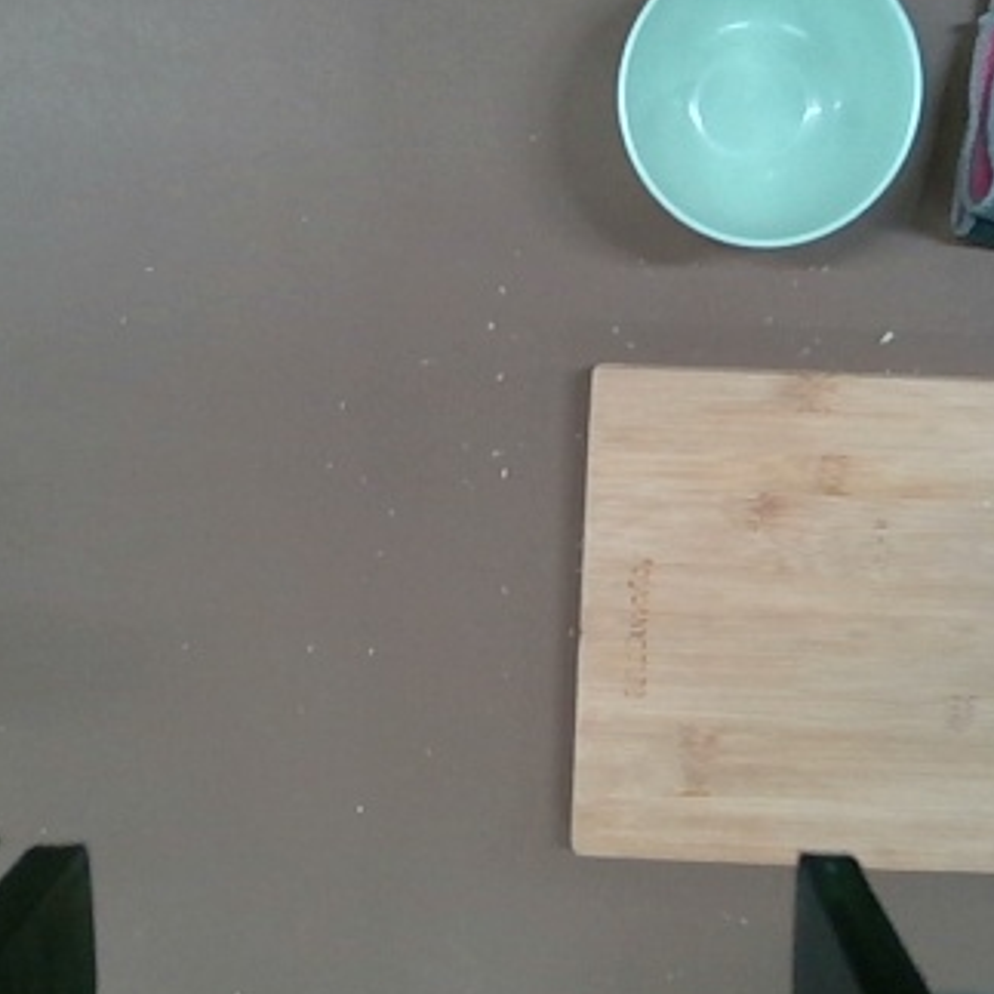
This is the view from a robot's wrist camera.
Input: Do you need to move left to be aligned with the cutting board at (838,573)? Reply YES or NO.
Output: NO
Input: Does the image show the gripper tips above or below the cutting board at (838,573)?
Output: below
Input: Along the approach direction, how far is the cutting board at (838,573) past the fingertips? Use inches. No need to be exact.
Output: about 15 in
